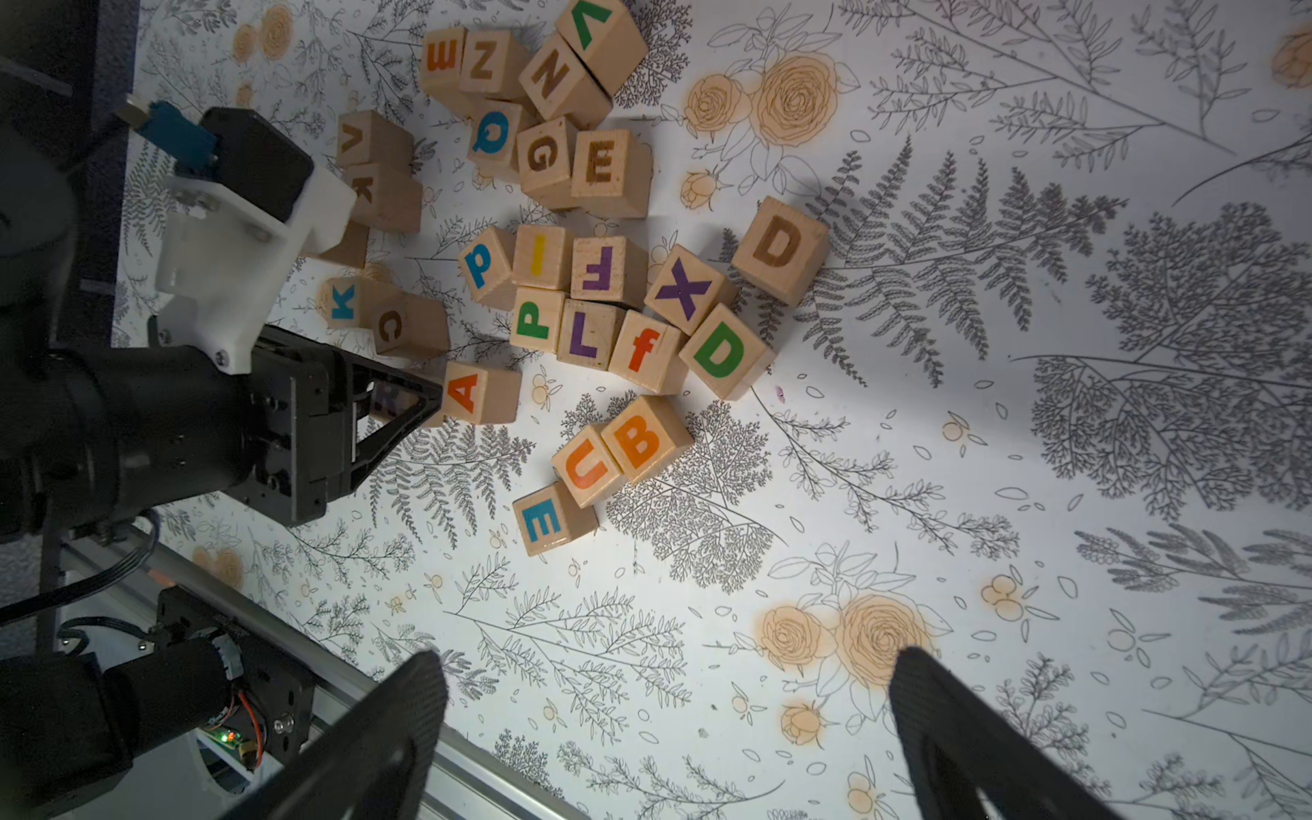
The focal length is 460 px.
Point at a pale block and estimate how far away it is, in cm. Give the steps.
Location: (649, 436)
Edge pixels: (623, 410), (667, 464)
Span in the image = √((667 − 623)² + (464 − 410)²) = 70 px
True span ≈ 3.2 cm
Depth = focal length × true span / span in the image = 460 × 3.2 / 70 = 21.0 cm
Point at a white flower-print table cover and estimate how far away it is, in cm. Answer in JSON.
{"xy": [1004, 473], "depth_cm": 19.1}
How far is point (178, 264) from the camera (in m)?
0.170
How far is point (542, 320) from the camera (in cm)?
23.5
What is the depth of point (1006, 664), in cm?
19.2
